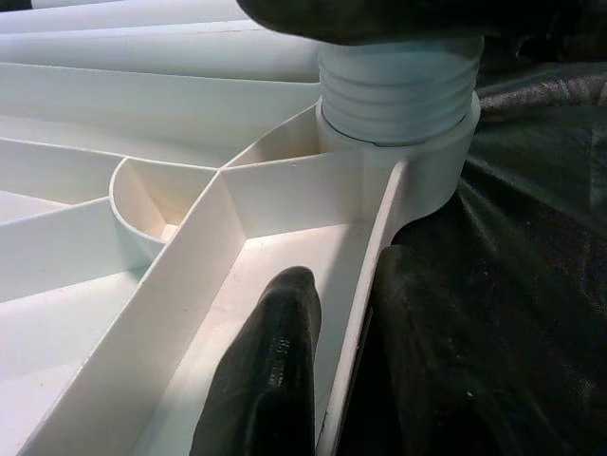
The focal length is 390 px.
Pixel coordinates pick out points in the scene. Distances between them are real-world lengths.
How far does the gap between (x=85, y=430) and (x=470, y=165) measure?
14.9cm

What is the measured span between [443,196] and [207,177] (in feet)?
0.273

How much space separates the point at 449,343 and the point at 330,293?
2.63 inches

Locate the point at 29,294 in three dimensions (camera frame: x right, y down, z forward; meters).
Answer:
(-0.111, 0.027, 0.153)

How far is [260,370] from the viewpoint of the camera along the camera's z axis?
0.061 meters

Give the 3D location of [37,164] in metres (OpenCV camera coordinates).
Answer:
(-0.118, -0.027, 0.168)

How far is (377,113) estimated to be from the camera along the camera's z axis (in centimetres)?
11.0

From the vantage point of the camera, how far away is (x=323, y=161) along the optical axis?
12.6 cm

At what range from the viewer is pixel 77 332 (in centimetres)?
14.2

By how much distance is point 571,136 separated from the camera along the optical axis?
156mm

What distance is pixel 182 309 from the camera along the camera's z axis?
0.121 meters

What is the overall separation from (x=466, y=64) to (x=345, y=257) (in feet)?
0.231

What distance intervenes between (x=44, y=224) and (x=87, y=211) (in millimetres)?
17

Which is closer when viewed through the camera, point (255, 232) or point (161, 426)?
point (161, 426)

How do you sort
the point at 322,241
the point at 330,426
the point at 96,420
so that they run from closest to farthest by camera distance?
the point at 330,426 → the point at 96,420 → the point at 322,241

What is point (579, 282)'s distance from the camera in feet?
0.368

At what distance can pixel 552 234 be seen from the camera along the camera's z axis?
12.3 cm

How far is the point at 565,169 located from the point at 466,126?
0.169 feet

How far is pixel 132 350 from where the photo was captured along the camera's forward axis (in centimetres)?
10.2

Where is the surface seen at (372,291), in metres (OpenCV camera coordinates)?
(0.015, 0.014, 0.087)

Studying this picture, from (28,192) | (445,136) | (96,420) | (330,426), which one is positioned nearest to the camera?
(330,426)

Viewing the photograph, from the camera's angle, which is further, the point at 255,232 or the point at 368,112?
the point at 255,232
